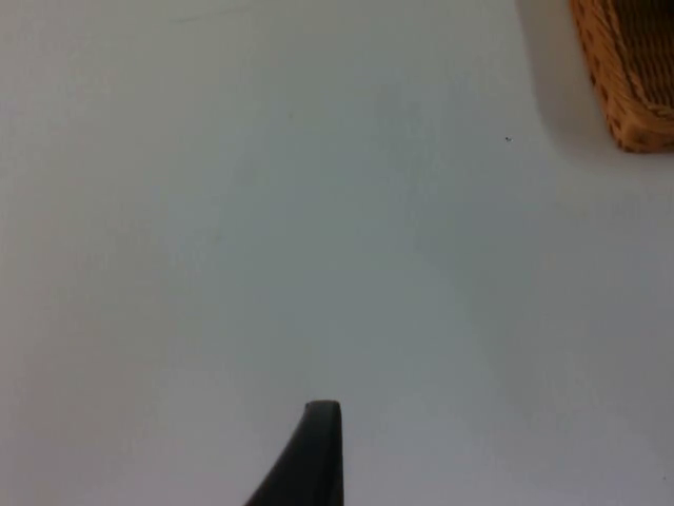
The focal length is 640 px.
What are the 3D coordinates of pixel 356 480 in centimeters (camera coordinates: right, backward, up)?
(0.9, -36.4, -12.1)

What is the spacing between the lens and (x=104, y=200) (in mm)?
431

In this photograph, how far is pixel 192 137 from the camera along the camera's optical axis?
1.485 feet

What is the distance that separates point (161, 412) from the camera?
377 mm

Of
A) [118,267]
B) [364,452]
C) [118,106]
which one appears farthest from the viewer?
[118,106]

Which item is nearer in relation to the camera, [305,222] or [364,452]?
[364,452]

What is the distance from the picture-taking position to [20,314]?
1.307 ft

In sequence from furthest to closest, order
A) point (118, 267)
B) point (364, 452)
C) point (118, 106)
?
point (118, 106)
point (118, 267)
point (364, 452)

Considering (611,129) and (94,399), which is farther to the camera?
(611,129)

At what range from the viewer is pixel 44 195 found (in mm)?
432

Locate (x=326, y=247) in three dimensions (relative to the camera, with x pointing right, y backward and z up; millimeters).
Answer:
(-9, -421, 11)

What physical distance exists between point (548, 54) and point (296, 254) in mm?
248

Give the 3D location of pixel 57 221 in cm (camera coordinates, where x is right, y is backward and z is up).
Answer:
(-18.5, -42.4, 2.8)

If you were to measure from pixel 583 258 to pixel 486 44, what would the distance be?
18.3cm

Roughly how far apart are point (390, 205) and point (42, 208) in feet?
0.752

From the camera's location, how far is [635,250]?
0.425 m

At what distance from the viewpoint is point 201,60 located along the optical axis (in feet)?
1.575

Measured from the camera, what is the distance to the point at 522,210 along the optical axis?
435 millimetres

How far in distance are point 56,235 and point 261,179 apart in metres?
0.137

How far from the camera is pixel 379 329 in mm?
400

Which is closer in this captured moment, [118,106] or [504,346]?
[504,346]

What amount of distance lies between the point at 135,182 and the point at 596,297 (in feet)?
1.019

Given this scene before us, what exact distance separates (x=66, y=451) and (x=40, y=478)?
0.019 metres
